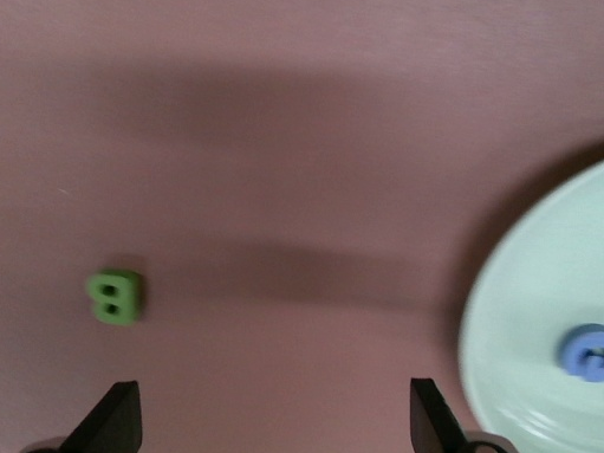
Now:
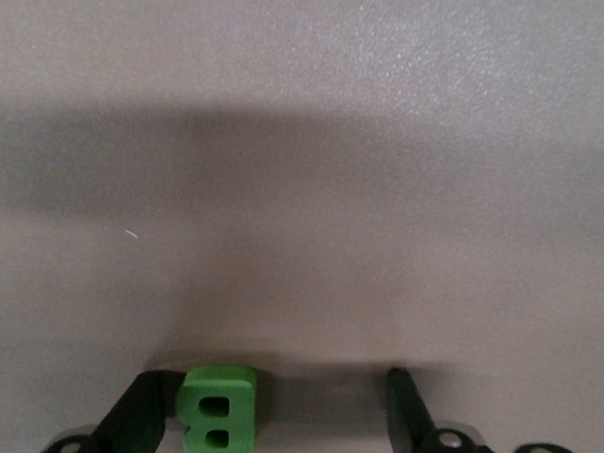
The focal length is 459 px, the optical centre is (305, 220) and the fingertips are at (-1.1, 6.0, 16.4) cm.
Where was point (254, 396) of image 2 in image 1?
[136, 286]
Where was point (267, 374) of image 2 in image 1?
[143, 275]
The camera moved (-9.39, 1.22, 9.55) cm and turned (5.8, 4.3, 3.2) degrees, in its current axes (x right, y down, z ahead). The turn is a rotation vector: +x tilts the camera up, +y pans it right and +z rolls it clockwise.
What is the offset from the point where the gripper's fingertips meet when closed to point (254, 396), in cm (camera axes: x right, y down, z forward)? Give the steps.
In image 1: (136, 286)
Lens distortion: small
With the camera's turn undone = (136, 286) rotated by (-5.8, -4.3, -3.2) degrees = (97, 348)
Disparity in x = 97 - 254 = -157 px
Pixels from centre = 97 - 305 = -208 px
Depth = (focal length · move right - pixels from centre · move ahead) / disparity = (459 · (-9.39) - (-208) · 9.55) / (-157) = (-4310.01 - (-1986.4)) / (-157) = -2323.61 / (-157) = 14.8 cm
Right of the camera = (x - centre x) · depth / focal length = (254 - 305) · 14.8 / 459 = -1.6 cm
Down from the camera = (y - centre y) · depth / focal length = (396 - 220) · 14.8 / 459 = 5.7 cm
Offset = (right, down, depth) - fingertips = (-1.6, 5.7, 14.8) - (-1.1, 6.0, 16.4) = (-0.5, -0.3, -1.6) cm
If I closed now, would that point be between the fingertips? yes
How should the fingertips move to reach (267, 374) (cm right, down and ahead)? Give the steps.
In image 1: (143, 275)
Lens distortion: small
With the camera's turn undone = (143, 275) rotated by (-5.8, -4.3, -3.2) degrees = (104, 336)
Disparity in x = 104 - 267 = -163 px
Pixels from centre = 104 - 305 = -201 px
Depth = (focal length · move right - pixels from centre · move ahead) / disparity = (459 · (-9.39) - (-201) · 9.55) / (-163) = (-4310.01 - (-1919.55)) / (-163) = -2390.46 / (-163) = 14.7 cm
Right of the camera = (x - centre x) · depth / focal length = (267 - 305) · 14.7 / 459 = -1.2 cm
Down from the camera = (y - centre y) · depth / focal length = (374 - 220) · 14.7 / 459 = 4.9 cm
Offset = (right, down, depth) - fingertips = (-1.2, 4.9, 14.7) - (-1.1, 6.0, 16.4) = (-0.1, -1.1, -1.7) cm
If I closed now, would that point be between the fingertips? maybe
